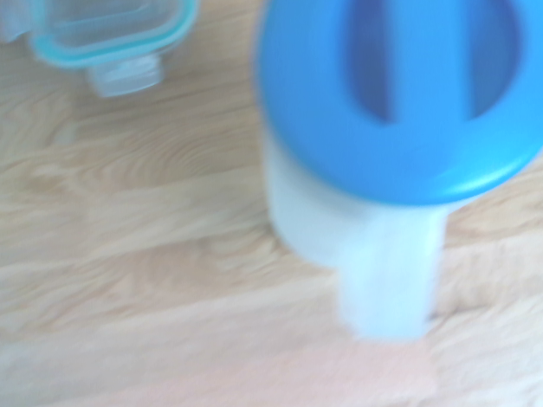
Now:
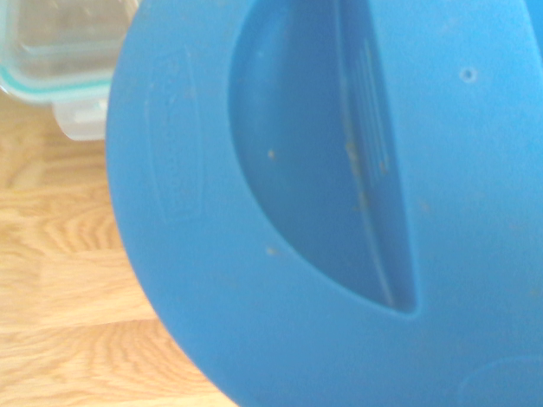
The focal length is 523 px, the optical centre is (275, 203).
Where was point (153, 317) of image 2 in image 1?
[185, 241]
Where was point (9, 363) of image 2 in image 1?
[69, 288]
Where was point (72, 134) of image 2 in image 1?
[105, 92]
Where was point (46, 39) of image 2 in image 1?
[70, 13]
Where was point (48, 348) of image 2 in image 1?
[100, 273]
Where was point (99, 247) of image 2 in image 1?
[133, 187]
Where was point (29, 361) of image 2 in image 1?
[86, 285]
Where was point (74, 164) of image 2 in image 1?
[102, 121]
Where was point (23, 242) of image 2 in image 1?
[67, 189]
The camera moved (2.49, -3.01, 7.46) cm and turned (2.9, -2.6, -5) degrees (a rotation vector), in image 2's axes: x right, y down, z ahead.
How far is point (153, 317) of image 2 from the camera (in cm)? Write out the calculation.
Match in image 1: (185, 241)
Lens distortion: small
Without the rotation = (185, 241) rotated by (-2.9, 2.6, 5) degrees = (205, 260)
Disparity in y = 260 − 317 = -57 px
Pixels from centre = 260 − 203 = 57 px
Depth = (focal length × move down − pixels from centre × move ahead) / disparity = (523 × (-3.01) − 57 × 7.46) / (-57) = (-1574.23 − 425.22) / (-57) = -1999.45 / (-57) = 35.1 cm
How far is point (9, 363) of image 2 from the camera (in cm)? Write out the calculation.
Match in image 1: (69, 288)
Lens distortion: small
Without the rotation = (69, 288) rotated by (-2.9, 2.6, 5) degrees = (87, 297)
Disparity in x = 87 − 9 = 78 px
Pixels from centre = 87 − 275 = -188 px
Depth = (focal length × move right − pixels from centre × move ahead) / disparity = (523 × 2.49 − (-188) × 7.46) / 78 = (1302.27 − (-1402.48)) / 78 = 2704.75 / 78 = 34.7 cm
